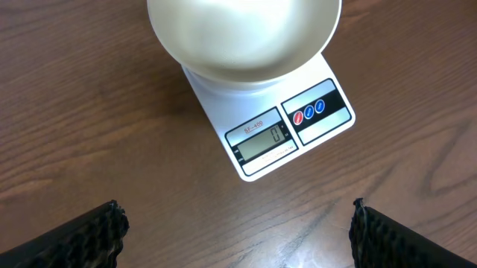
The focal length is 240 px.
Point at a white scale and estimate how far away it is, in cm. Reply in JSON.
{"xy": [273, 121], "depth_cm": 27.3}
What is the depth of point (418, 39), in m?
0.312
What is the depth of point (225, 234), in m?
0.273
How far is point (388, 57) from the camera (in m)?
0.307
